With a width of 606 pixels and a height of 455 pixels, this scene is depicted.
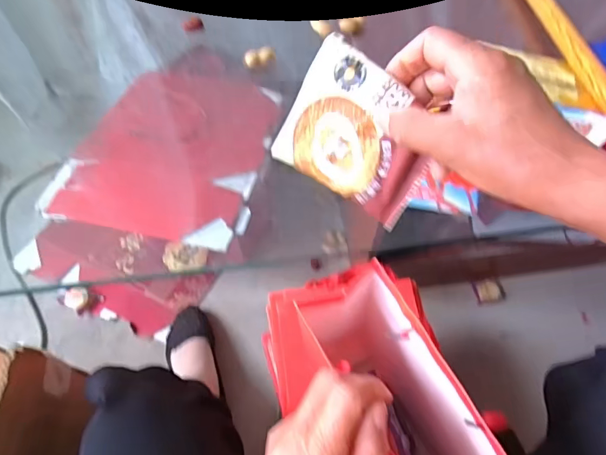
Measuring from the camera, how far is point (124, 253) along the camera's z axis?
2.991 feet

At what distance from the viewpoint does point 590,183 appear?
19.5 centimetres

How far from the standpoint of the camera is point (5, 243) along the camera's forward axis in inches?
36.37

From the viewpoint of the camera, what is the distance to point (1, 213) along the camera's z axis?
969mm

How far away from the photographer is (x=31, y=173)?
1039 mm

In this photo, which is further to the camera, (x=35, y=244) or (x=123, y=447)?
(x=35, y=244)

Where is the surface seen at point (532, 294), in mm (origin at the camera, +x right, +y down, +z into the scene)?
(499, 146, 912)

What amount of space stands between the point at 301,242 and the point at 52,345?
1.647 ft

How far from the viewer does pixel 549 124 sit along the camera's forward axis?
205 mm

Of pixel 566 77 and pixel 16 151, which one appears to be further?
pixel 16 151

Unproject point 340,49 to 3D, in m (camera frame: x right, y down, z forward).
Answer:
(0.024, -0.111, 0.271)

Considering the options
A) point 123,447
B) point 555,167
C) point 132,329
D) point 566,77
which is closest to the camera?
point 555,167

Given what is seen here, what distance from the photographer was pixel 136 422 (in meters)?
0.313

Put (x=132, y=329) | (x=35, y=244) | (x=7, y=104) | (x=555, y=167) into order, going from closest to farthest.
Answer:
(x=555, y=167), (x=132, y=329), (x=35, y=244), (x=7, y=104)

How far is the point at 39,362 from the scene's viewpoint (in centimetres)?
41.7

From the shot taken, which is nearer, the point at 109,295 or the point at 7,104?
the point at 109,295

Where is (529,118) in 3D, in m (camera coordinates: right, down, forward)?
(0.112, -0.053, 0.207)

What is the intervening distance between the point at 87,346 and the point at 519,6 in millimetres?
912

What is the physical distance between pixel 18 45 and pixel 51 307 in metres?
0.569

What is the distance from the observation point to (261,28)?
3.375 ft

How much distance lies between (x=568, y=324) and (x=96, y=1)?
117.4 centimetres

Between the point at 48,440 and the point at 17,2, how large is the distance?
912mm

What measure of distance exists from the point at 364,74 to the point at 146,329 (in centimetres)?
71.8
